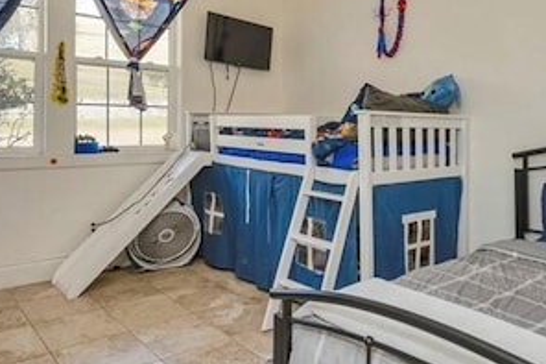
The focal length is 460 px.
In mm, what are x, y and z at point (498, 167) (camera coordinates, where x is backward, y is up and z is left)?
(-2757, 108, -1357)

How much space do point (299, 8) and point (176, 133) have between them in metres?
1.61

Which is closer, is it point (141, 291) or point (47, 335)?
point (47, 335)

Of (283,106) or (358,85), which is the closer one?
(358,85)

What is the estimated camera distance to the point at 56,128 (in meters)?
3.24

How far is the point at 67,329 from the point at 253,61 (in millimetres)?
2517

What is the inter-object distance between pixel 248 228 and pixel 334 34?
176cm

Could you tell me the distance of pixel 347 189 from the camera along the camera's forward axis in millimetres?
2412

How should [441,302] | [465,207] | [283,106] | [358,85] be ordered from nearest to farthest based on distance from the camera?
[441,302], [465,207], [358,85], [283,106]

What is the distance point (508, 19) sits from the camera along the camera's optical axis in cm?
257

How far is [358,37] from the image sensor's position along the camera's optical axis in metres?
3.53

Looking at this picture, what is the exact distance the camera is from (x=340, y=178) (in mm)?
2516

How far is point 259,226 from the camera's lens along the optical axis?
3180 millimetres

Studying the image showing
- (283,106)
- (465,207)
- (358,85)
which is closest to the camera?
(465,207)

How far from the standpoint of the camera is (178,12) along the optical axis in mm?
3587

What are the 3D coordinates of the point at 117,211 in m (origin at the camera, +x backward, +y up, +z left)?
(-3.50, -0.18, 1.14)

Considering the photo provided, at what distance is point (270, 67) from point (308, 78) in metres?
0.42

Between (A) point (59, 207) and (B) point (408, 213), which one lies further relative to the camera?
(A) point (59, 207)

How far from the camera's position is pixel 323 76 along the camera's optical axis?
389cm

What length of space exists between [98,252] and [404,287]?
2.08 m

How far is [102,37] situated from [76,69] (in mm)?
320

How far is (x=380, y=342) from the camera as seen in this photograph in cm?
136

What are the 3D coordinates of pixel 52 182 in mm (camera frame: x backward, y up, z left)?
(-3285, 29, 1527)
